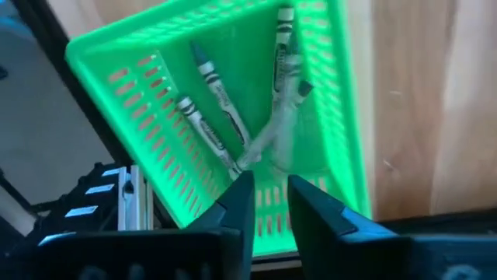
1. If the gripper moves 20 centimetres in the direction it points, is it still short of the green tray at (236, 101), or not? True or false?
False
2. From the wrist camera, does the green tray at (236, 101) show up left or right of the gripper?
Left
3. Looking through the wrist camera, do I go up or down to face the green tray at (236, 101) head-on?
Up
